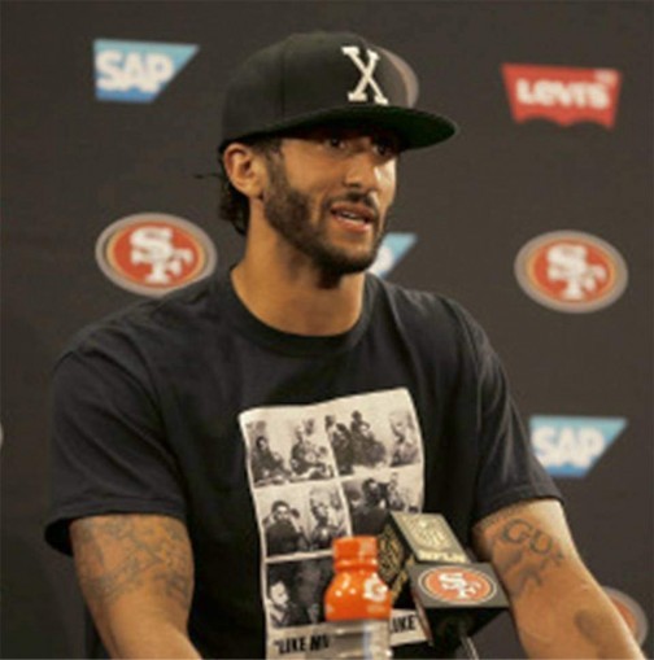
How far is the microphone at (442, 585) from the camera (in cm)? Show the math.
Opposite edges: (440, 514), (440, 657)
Real size across the view: about 19.8 cm
Size in pixels = 657 - 514 = 143 px
Focal length: about 5240 px
Distance = focal length * real size / size in pixels = 5240 * 19.8 / 143 = 725.5 cm
